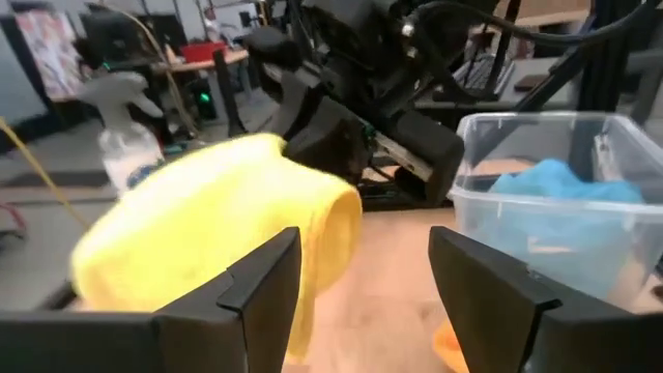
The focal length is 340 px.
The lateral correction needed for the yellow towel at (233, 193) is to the left.
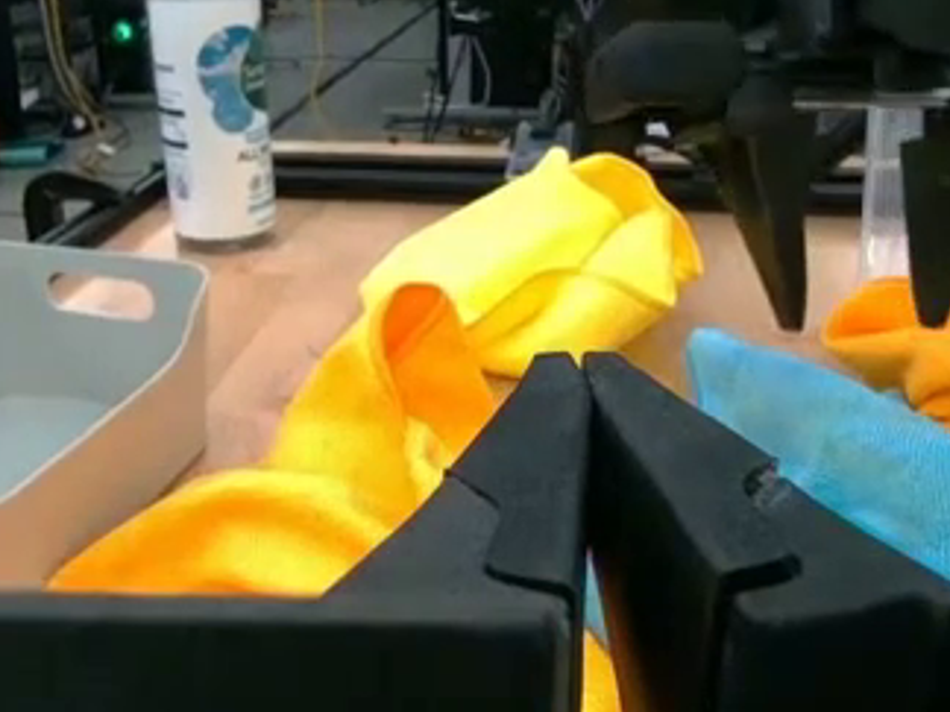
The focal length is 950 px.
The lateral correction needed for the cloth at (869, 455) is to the right.
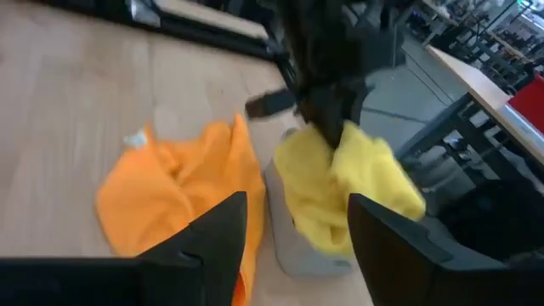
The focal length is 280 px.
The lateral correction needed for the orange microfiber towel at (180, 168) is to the left.
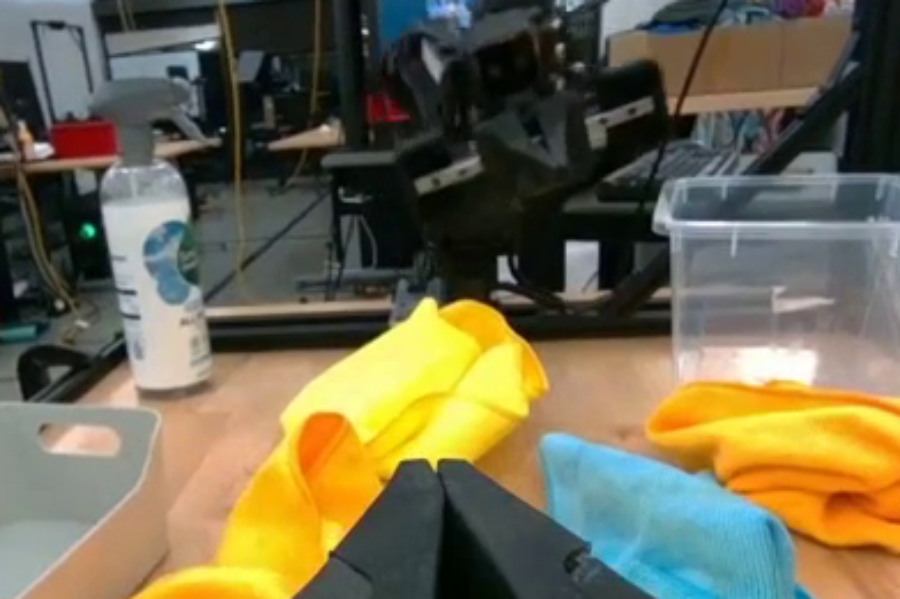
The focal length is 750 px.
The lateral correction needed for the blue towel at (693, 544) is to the right.
